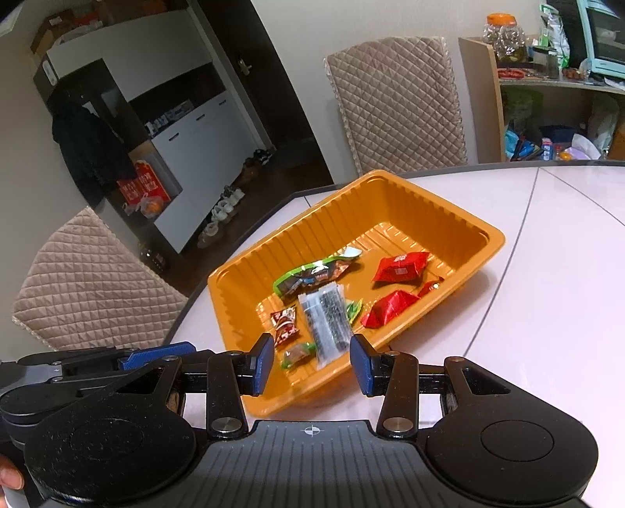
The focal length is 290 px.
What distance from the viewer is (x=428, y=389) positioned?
0.085 m

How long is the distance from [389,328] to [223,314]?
6.89 inches

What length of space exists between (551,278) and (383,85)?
87.2cm

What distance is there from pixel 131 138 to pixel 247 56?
1.454 meters

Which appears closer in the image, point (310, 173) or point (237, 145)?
point (310, 173)

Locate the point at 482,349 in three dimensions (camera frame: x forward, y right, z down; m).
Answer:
(0.234, 0.160, 0.075)

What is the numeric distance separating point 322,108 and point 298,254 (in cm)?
105.9

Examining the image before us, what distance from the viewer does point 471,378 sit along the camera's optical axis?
0.077 meters

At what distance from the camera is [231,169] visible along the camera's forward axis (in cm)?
258.5

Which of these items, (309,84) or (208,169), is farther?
(208,169)

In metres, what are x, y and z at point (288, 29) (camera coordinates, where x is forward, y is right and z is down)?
(0.905, -0.094, -0.992)

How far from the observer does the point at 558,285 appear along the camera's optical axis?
232 mm

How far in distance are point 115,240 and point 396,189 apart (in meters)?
0.835

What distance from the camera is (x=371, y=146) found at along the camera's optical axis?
100.2 centimetres

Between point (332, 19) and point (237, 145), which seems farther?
point (237, 145)

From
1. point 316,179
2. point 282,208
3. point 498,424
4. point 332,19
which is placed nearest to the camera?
point 498,424

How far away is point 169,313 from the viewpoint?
0.891 meters

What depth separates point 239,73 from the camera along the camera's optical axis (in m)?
2.463

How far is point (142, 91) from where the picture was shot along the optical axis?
5.425 ft

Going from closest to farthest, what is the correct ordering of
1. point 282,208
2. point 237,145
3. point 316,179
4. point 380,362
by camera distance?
1. point 380,362
2. point 282,208
3. point 316,179
4. point 237,145

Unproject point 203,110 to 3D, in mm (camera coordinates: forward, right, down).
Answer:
(2228, -972, -1434)

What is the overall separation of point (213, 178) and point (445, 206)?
244.7 centimetres

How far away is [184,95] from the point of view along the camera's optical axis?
6.826 feet
